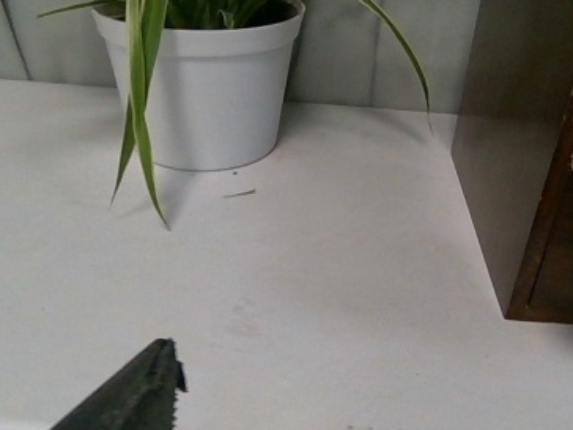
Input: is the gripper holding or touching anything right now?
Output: It doesn't appear to be holding anything; only a dark tip shows at the lower left.
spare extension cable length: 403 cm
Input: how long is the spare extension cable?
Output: The spare extension cable is 403 cm long.
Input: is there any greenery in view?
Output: Yes, long green leaves.
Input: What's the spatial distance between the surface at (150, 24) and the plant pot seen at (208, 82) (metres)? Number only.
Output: 0.084
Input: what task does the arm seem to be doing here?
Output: Unclear, maybe approaching or tidying the white surface.
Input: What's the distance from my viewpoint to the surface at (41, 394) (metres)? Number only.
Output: 0.344
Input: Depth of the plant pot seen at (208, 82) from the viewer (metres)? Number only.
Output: 0.513
